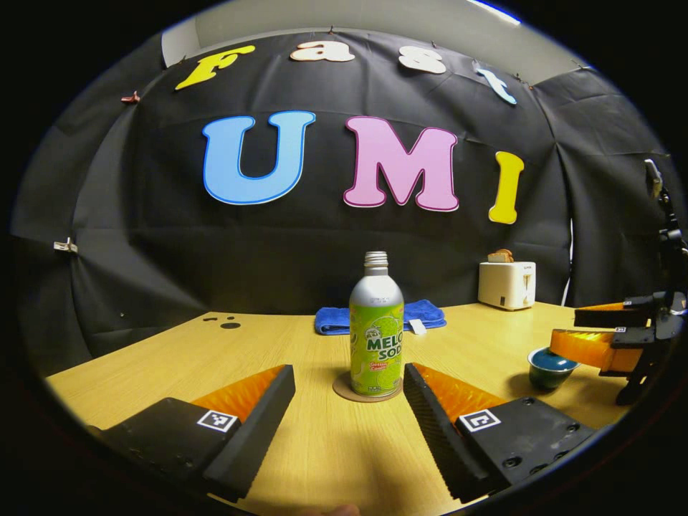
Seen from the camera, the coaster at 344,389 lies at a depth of 24 centimetres.
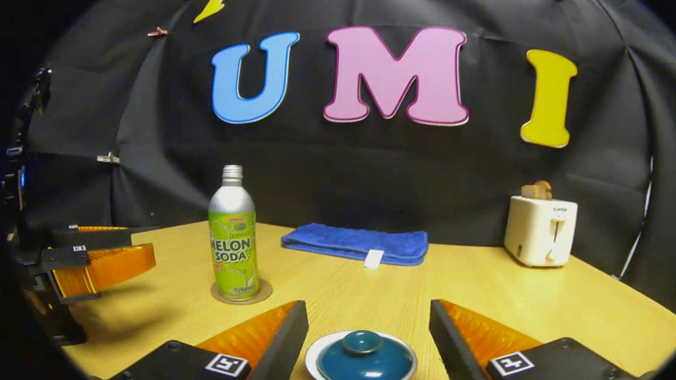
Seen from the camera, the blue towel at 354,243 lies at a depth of 61 centimetres.
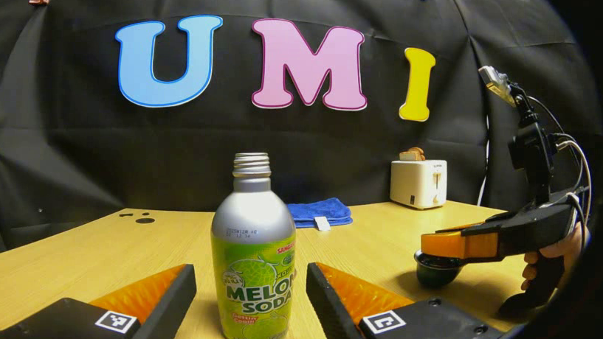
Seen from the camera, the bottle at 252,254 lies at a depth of 13 centimetres.
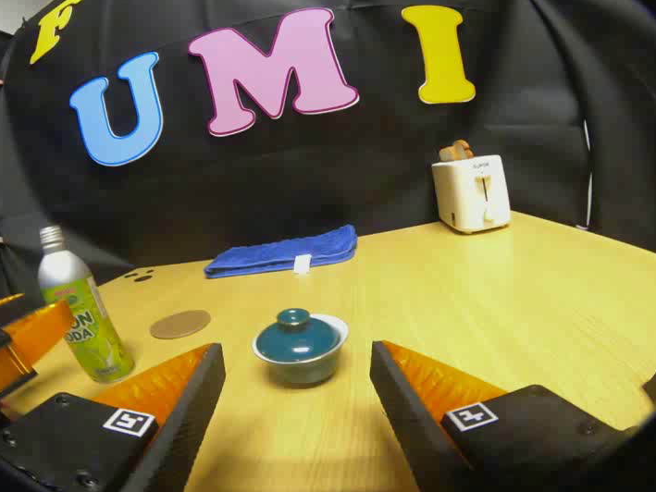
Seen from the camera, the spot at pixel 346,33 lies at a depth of 54 centimetres.
